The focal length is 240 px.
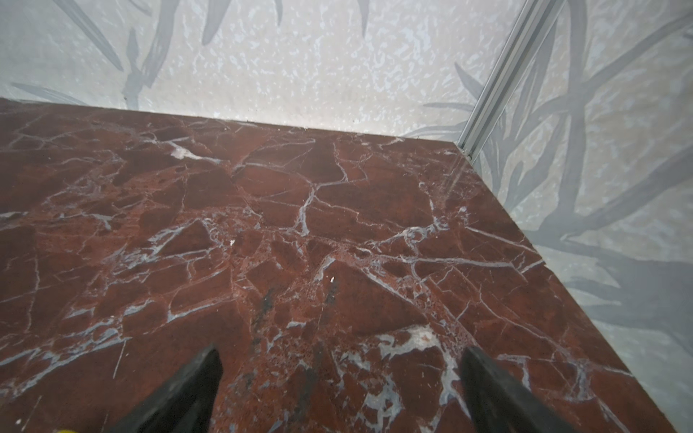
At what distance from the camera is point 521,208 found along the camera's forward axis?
0.381m

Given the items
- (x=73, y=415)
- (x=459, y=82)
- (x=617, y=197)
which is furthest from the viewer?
(x=459, y=82)

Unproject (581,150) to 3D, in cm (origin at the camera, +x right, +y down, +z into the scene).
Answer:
(30.4, -7.8, 30.3)

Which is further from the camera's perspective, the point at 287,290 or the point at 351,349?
the point at 287,290

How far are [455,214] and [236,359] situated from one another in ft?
0.911

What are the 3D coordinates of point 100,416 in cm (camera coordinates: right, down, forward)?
(-13.8, 10.8, 14.1)

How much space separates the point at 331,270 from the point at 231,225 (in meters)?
0.111

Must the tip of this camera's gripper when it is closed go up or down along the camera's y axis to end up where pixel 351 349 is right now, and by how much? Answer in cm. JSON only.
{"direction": "down", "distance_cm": 4.3}

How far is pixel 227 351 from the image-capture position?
0.171 metres

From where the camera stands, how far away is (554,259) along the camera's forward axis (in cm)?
33.0

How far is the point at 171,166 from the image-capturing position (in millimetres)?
296

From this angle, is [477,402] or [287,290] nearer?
[477,402]

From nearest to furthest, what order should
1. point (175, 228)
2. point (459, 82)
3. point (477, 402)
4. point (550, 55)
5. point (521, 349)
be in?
point (477, 402) < point (521, 349) < point (175, 228) < point (550, 55) < point (459, 82)

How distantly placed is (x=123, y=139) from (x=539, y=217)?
22.91 inches

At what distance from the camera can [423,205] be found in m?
0.313

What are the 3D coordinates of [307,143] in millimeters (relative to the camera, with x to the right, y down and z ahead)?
(-47, -106, 375)

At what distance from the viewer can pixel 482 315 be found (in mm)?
219

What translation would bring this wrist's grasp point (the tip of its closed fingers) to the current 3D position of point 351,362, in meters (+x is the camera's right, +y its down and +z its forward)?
(0.011, 0.048, 0.084)

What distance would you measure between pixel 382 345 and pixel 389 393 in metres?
0.030

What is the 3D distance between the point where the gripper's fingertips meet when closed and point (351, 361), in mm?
98

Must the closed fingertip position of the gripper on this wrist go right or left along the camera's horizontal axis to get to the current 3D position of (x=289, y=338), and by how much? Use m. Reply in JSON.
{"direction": "left", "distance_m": 0.035}

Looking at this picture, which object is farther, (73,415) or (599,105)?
(599,105)

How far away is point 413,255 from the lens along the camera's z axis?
0.835 feet

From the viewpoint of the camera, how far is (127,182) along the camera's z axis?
10.58 inches

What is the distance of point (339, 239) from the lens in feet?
0.839

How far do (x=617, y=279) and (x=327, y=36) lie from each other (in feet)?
1.517

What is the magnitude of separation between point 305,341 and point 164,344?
0.319 feet
